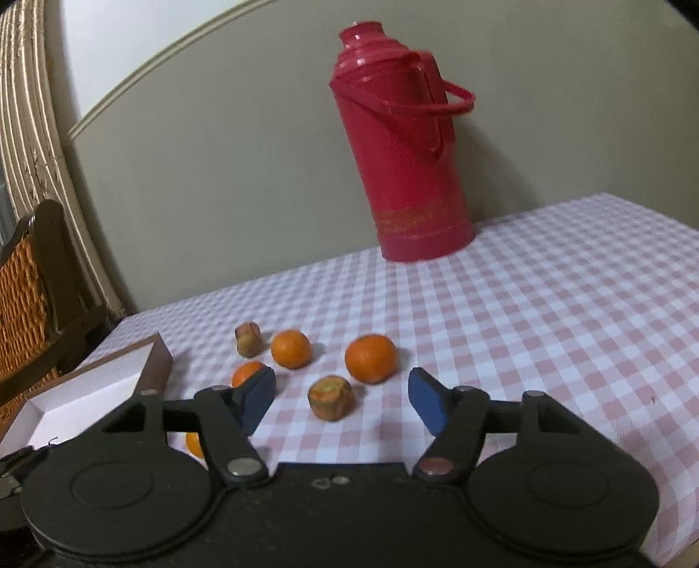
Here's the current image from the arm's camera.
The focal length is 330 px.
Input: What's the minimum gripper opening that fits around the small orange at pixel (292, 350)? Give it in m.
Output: The small orange at pixel (292, 350): about 0.038m.
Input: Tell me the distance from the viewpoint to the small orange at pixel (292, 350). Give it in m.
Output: About 0.293m.
